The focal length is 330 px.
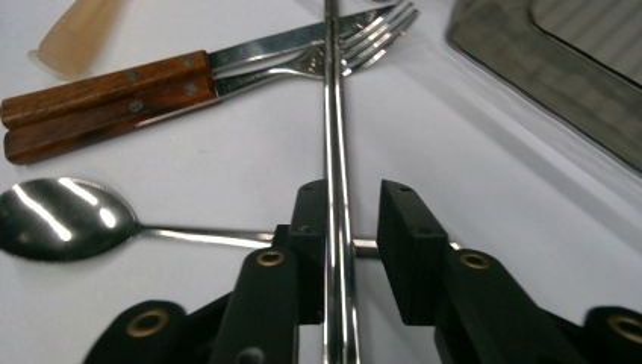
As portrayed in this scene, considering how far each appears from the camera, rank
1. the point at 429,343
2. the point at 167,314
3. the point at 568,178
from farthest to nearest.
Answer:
the point at 568,178 → the point at 429,343 → the point at 167,314

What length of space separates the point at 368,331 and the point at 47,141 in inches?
6.30

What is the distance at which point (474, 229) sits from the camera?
0.430ft

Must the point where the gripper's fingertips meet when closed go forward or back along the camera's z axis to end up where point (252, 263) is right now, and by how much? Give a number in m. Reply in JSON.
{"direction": "back", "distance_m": 0.045}

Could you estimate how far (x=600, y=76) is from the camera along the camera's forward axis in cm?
12.4

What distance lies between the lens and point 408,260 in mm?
71

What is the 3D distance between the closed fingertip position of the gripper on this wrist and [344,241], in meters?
0.012

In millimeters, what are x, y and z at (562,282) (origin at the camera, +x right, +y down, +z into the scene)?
(91, 37, 122)

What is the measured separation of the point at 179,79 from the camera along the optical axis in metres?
0.160

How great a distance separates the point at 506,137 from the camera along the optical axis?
0.483ft

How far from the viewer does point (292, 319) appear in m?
0.053

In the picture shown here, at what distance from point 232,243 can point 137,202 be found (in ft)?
0.160

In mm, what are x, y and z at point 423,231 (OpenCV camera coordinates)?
(22, 10, 71)

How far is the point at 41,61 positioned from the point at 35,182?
7.0cm

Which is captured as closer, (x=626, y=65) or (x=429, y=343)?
(x=429, y=343)

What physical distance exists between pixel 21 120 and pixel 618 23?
293 millimetres

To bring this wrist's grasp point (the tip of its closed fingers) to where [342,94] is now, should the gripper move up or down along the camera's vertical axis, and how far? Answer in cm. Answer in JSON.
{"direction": "up", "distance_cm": 5.1}

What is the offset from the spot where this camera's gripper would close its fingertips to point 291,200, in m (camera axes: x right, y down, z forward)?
(-0.021, -0.001, 0.028)

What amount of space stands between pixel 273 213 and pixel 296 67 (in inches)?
2.95

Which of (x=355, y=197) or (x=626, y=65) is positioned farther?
(x=626, y=65)

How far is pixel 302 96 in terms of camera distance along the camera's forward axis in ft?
0.529

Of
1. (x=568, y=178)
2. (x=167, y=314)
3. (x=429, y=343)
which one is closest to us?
(x=167, y=314)

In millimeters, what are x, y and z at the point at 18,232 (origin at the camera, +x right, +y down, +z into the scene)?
(-116, 19, 125)

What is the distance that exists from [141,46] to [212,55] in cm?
4.7

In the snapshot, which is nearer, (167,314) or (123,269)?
(167,314)

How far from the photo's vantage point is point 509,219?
132mm

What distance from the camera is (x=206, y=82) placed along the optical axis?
0.155m
